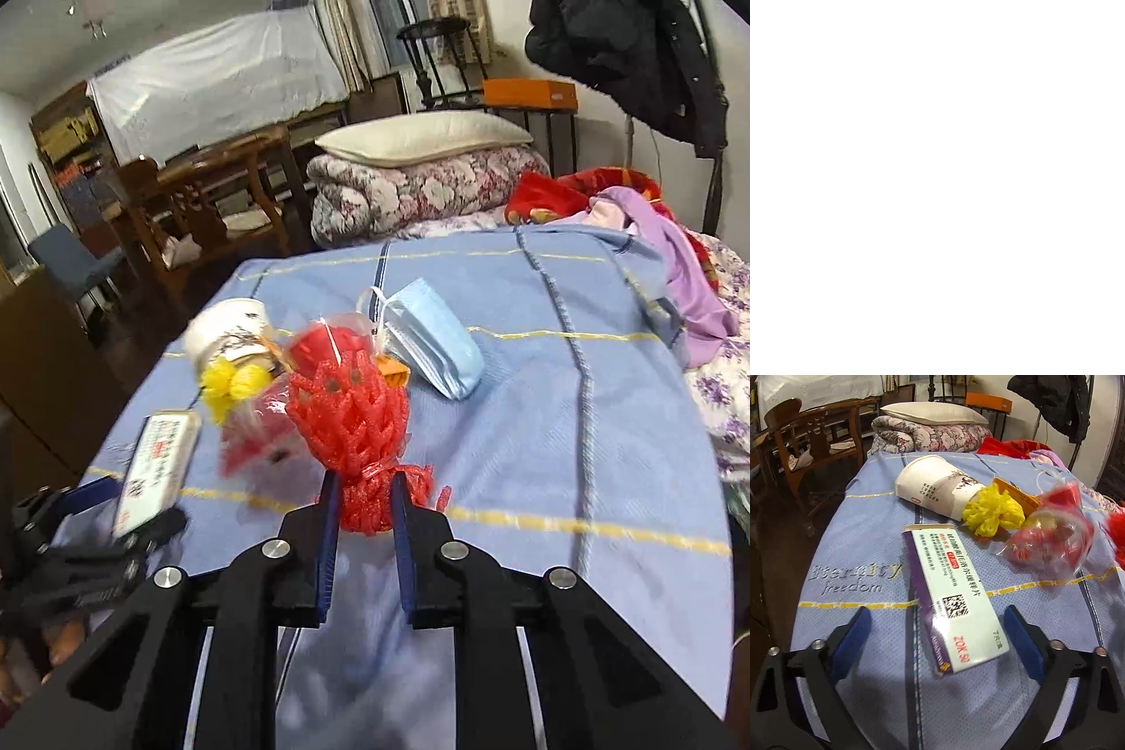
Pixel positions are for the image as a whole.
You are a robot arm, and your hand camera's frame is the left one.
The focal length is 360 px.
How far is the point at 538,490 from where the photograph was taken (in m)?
0.162

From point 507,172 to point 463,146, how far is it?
0.172m

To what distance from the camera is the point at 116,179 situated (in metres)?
0.709

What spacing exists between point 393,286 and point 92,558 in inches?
13.00

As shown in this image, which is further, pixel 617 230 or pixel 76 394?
pixel 76 394

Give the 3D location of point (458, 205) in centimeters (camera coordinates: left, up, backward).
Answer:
(-24.7, 49.9, -94.2)

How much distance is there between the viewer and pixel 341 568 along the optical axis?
154 millimetres

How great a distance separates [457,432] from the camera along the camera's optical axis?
20.1cm

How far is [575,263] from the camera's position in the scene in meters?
0.312

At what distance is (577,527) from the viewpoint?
142 millimetres

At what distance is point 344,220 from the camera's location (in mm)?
926

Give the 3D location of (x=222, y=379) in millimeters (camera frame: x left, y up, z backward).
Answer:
(104, -3, -226)

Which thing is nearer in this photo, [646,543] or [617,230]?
[646,543]

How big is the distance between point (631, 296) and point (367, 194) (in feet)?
2.551

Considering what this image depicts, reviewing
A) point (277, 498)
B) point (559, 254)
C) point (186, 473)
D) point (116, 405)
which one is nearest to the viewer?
point (277, 498)

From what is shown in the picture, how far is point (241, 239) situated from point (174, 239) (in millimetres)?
353

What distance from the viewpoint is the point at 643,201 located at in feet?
1.469
